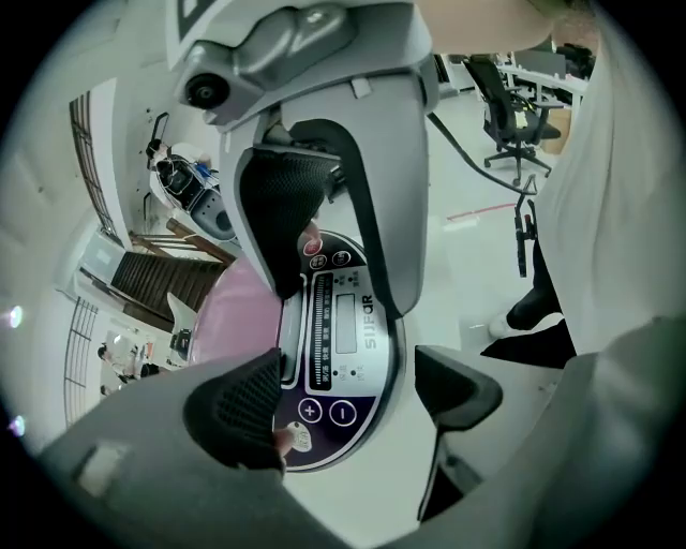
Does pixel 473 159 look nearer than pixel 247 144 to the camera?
No

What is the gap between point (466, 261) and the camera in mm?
953

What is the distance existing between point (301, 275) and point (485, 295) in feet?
3.691

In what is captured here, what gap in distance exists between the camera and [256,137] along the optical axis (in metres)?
0.077

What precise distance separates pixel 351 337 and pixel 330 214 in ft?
6.821

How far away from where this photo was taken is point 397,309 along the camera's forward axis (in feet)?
0.322

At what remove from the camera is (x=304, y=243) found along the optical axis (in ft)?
0.516

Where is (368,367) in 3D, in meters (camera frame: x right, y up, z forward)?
(0.013, -0.057, 0.086)

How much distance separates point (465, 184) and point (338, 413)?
1.765m

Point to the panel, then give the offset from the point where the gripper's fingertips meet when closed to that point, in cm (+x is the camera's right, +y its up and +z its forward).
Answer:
(341,343), offset (-1.0, 0.7, -1.4)

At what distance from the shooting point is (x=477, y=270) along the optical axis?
889 mm

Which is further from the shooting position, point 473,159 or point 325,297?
point 473,159

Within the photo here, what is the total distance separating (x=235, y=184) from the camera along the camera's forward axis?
0.094 m

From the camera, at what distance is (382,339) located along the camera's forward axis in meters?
0.092

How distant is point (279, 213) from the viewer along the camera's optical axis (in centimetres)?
11.5

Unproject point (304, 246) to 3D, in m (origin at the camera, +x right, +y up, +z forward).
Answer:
(-0.040, 0.024, 0.155)

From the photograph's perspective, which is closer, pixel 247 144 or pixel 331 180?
pixel 247 144

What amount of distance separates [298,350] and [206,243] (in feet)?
9.920
